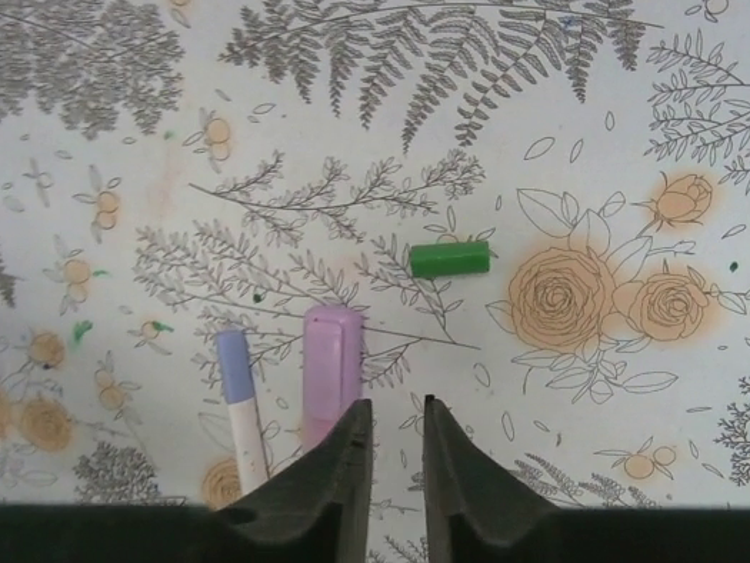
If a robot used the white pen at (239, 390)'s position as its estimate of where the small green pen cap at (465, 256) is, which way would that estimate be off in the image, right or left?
left

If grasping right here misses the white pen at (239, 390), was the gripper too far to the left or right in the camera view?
right

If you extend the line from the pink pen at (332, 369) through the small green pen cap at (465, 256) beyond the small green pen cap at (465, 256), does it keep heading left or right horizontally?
right

